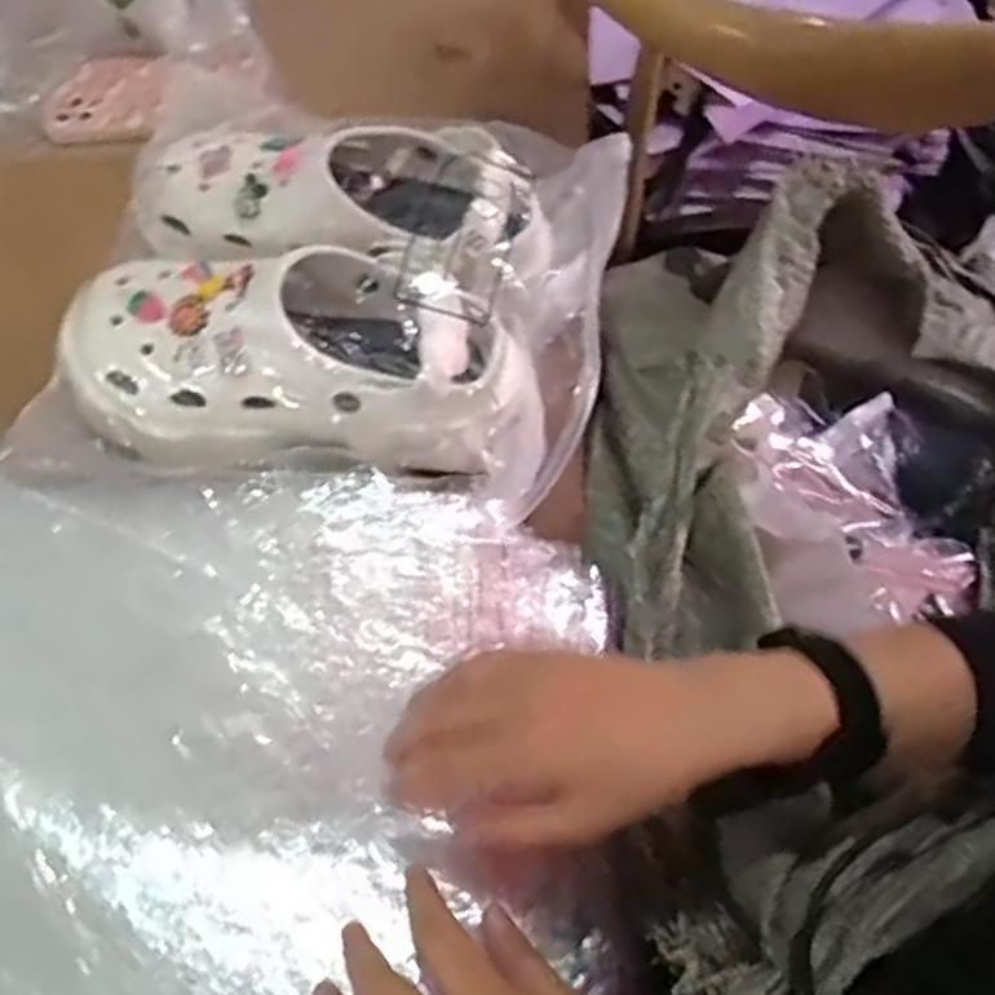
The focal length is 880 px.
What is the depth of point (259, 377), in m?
0.46
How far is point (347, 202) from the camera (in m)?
0.51
